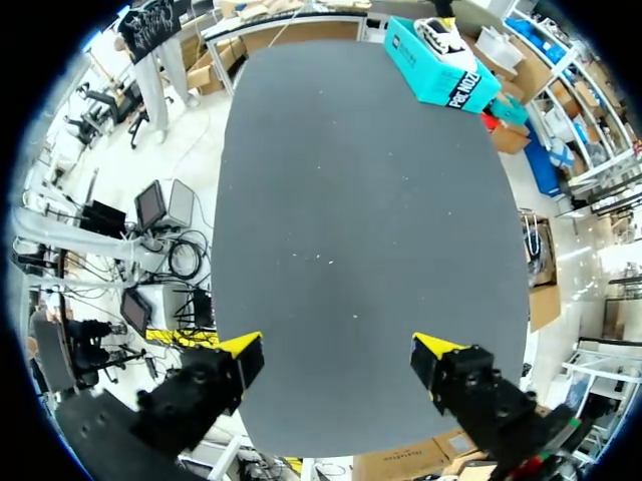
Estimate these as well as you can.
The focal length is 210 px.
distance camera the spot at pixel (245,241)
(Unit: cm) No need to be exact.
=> about 34 cm
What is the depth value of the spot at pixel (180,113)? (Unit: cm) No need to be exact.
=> about 122 cm
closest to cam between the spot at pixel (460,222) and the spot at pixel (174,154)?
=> the spot at pixel (460,222)
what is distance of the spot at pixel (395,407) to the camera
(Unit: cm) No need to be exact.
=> about 32 cm
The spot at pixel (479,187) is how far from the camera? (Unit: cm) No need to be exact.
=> about 38 cm
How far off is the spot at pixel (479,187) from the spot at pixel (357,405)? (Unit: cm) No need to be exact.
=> about 52 cm
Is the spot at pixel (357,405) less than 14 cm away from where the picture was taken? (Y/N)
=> N
